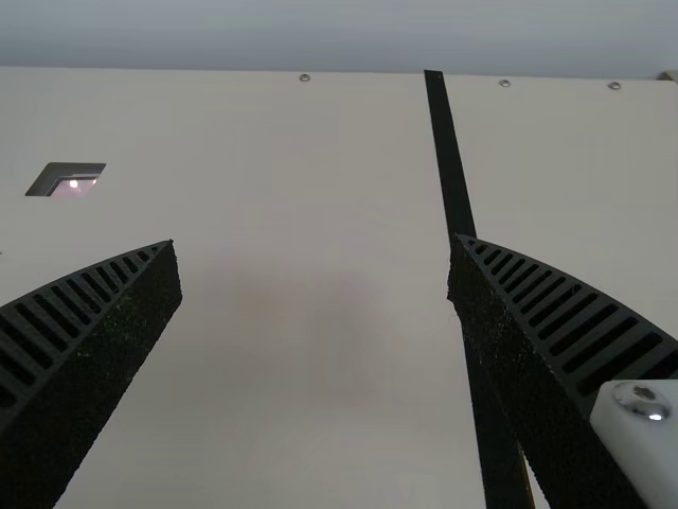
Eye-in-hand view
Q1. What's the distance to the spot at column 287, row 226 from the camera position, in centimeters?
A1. roughly 37.4cm

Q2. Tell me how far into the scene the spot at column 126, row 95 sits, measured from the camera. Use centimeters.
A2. roughly 51.4cm

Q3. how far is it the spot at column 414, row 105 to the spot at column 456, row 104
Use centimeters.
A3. roughly 4.9cm

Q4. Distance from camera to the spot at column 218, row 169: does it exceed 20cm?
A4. yes

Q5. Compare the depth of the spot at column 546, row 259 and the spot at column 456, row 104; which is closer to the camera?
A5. the spot at column 546, row 259

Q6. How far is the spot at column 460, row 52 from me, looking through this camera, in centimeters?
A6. roughly 55.9cm

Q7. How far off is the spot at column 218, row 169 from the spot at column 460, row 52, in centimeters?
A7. roughly 36.8cm

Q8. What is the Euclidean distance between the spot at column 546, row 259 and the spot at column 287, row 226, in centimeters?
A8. roughly 22.4cm

